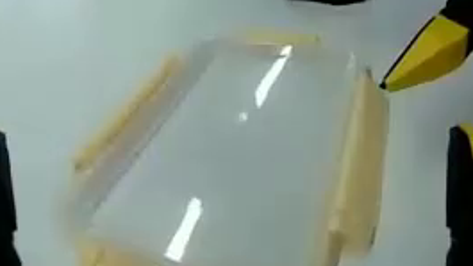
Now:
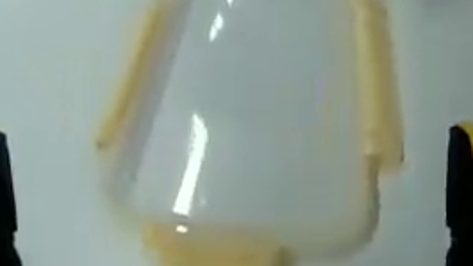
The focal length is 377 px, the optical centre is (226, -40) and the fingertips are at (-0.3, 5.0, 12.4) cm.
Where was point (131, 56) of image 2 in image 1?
[133, 95]
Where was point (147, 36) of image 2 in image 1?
[153, 86]
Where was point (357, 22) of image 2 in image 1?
[355, 111]
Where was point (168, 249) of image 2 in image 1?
out of view
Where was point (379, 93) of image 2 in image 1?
[359, 176]
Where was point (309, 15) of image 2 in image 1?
[312, 98]
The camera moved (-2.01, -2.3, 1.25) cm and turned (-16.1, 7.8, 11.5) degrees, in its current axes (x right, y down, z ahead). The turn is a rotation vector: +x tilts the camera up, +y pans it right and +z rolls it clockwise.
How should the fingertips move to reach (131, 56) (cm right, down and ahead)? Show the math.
Match in image 1: (133, 95)
Lens distortion: too large to triangulate
Depth by eye ~ 22.8 cm
Right of the camera ~ -6.1 cm
Down from the camera ~ 6.1 cm
From the fingertips = (right, down, depth) - fingertips = (-6.1, 6.1, 22.8) - (-0.3, 5.0, 12.4) = (-5.8, 1.1, 10.4) cm
If I closed now, would that point be between the fingertips? no
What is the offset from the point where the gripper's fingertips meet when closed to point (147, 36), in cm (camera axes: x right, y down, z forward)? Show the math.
Match in image 1: (153, 86)
Lens distortion: too large to triangulate
Depth by eye ~ 24.2 cm
Right of the camera ~ -5.3 cm
Down from the camera ~ 5.0 cm
From the fingertips = (right, down, depth) - fingertips = (-5.3, 5.0, 24.2) - (-0.3, 5.0, 12.4) = (-5.0, 0.0, 11.8) cm
If I closed now, would that point be between the fingertips? no
